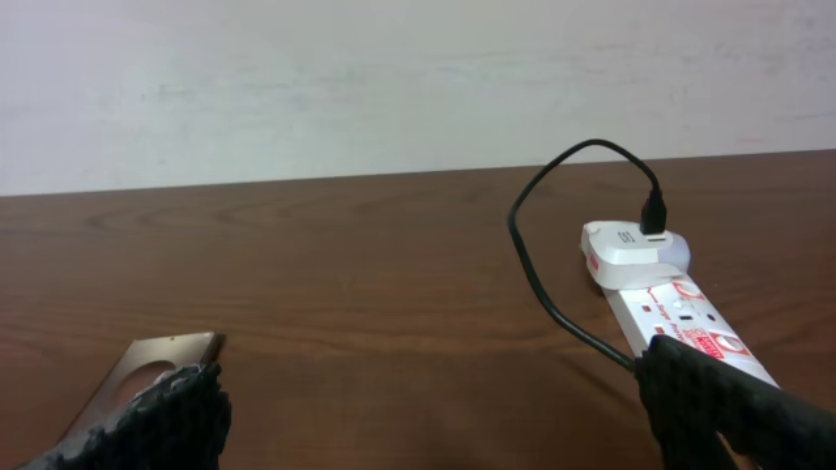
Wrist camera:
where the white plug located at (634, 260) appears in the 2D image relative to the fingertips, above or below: above
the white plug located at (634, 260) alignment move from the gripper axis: 16.1cm to the right, 7.7cm down
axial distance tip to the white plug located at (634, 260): 20.5cm
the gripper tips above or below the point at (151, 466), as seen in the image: above
